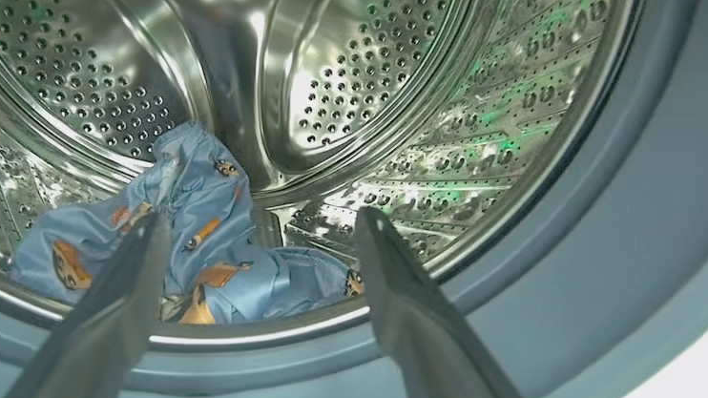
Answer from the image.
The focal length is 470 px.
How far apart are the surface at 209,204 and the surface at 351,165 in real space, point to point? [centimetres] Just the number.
16.0

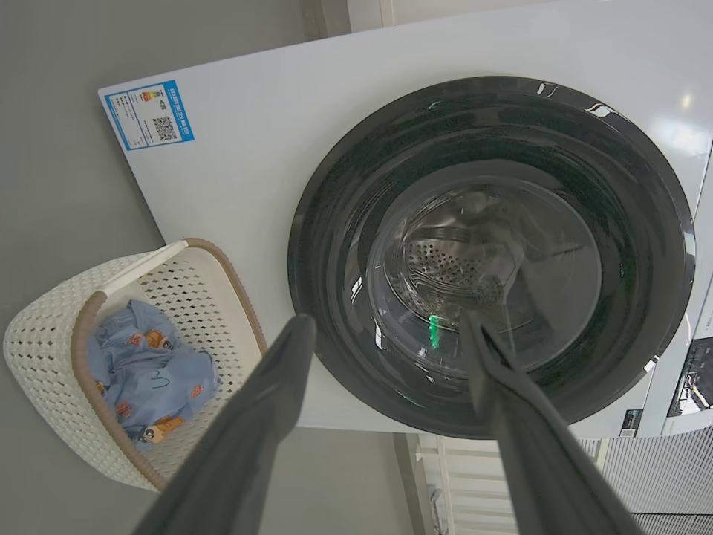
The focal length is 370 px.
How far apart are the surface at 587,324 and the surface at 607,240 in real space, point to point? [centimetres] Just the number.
11.9

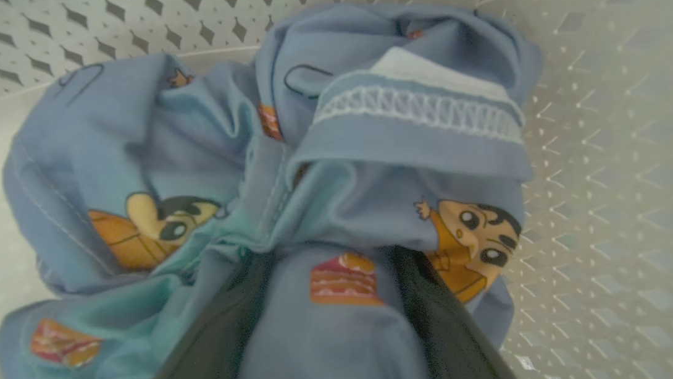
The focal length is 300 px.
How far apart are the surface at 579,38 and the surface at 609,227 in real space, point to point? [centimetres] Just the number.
9.4

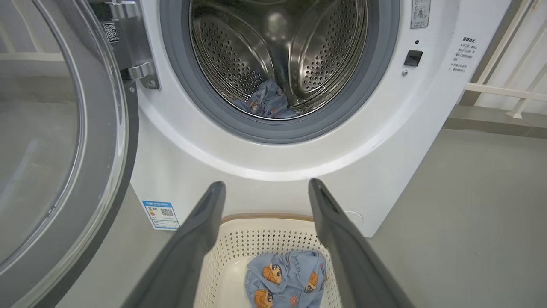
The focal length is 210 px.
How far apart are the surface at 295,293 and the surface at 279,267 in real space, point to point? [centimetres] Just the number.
5.7

